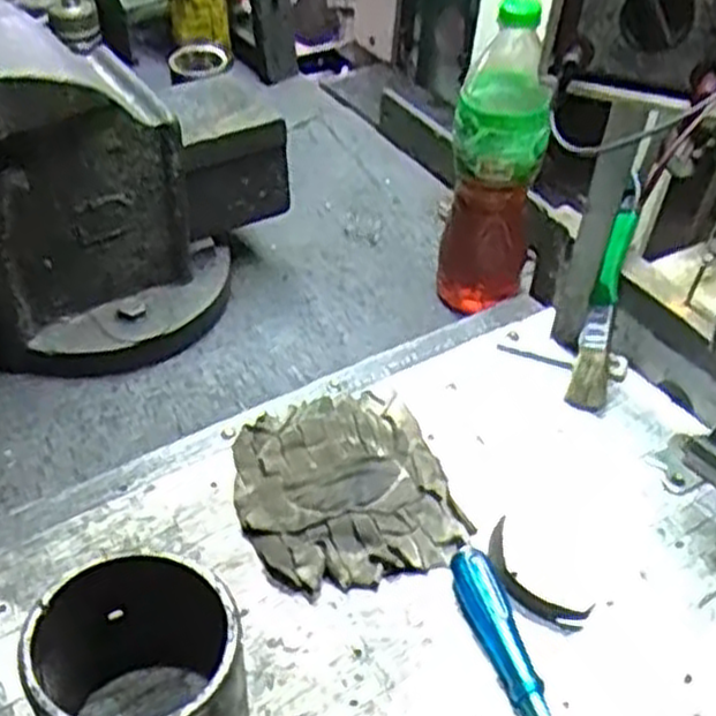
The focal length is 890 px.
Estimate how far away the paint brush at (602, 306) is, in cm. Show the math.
Opposite edges: (637, 175), (582, 410)
Physical span parallel to the image plane ≈ 19.0 cm
Apparent span = √((637 − 582)² + (410 − 175)²) = 241 px
Distance = focal length × physical span / apparent span = 890 × 19.0 / 241 = 70.2 cm
